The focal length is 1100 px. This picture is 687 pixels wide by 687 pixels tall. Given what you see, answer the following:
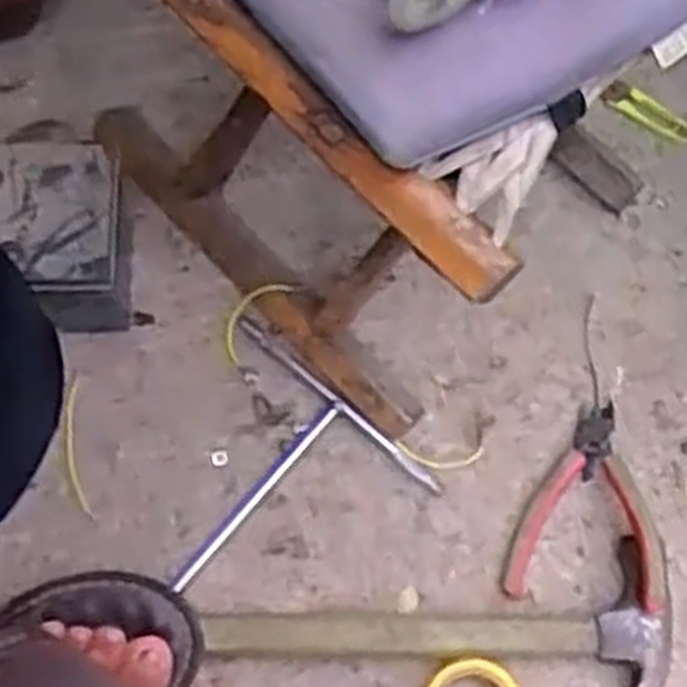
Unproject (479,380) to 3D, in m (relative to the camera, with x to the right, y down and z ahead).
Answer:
(0.095, 0.025, 0.767)

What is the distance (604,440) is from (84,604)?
0.35 m

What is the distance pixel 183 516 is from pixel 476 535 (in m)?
0.19

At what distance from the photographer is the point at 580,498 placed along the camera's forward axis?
0.74m

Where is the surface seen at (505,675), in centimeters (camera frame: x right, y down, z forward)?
(9.9, 20.2, 67.7)

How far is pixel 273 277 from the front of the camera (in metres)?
0.78

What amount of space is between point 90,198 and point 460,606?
0.35m

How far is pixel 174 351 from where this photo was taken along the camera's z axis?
758 millimetres

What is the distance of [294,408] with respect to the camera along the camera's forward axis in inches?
29.59

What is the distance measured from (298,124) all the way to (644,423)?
36.0 cm

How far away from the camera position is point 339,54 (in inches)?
19.52

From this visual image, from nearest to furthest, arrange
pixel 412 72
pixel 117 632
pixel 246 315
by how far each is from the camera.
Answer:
pixel 412 72, pixel 117 632, pixel 246 315

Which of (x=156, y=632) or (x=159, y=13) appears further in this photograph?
(x=159, y=13)

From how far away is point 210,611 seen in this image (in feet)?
2.34

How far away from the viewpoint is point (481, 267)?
488 millimetres

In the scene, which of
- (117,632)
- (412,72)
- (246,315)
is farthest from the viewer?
(246,315)

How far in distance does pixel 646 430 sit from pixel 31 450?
0.50 meters

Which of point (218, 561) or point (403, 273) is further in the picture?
point (403, 273)

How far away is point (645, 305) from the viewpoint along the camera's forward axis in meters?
0.79

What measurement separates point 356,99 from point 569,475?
34.7cm

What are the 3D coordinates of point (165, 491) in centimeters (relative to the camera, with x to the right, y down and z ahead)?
(-11.5, 9.5, 72.8)

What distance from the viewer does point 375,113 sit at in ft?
1.61

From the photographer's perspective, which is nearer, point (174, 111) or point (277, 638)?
point (277, 638)
